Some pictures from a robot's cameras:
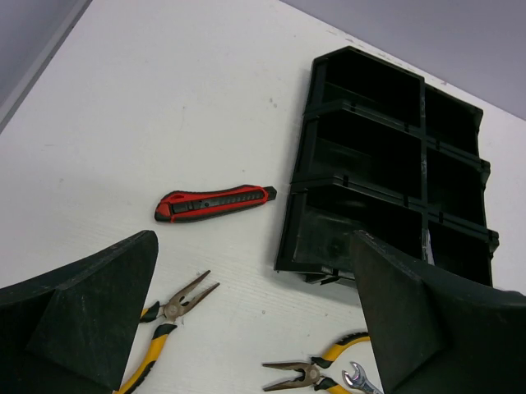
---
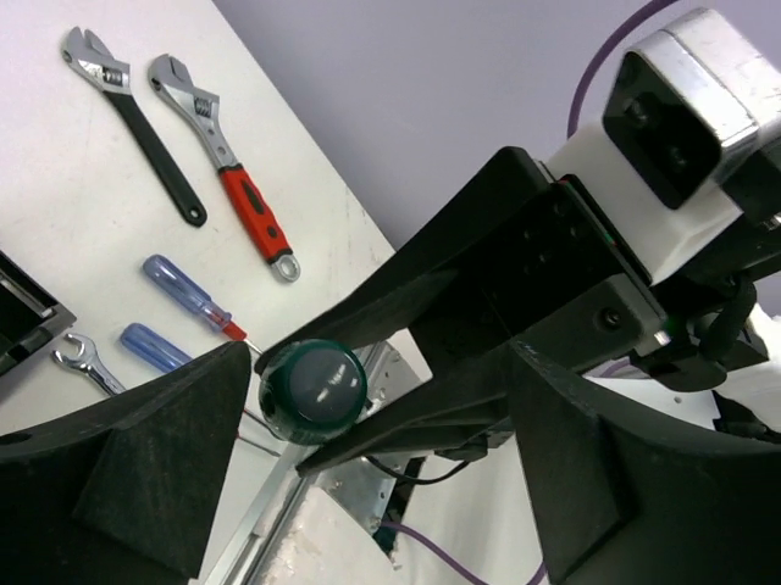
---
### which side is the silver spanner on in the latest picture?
Left

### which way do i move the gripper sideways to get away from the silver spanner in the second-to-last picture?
Left

